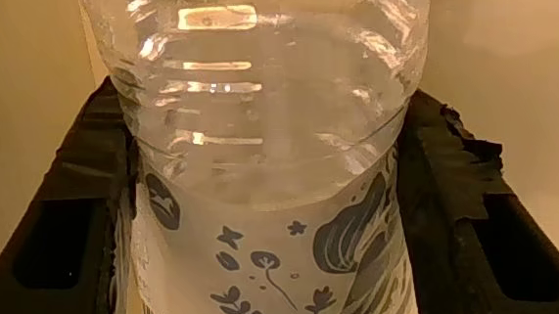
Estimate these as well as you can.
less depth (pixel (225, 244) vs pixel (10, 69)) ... pixel (225, 244)
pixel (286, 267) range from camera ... 11.2 centimetres
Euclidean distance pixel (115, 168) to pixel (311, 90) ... 3.3 centimetres
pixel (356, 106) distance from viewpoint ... 10.4 centimetres
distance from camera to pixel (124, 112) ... 10.6 centimetres
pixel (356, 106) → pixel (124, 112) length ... 3.9 centimetres
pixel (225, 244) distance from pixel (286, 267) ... 1.2 centimetres
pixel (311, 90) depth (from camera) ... 10.1 centimetres
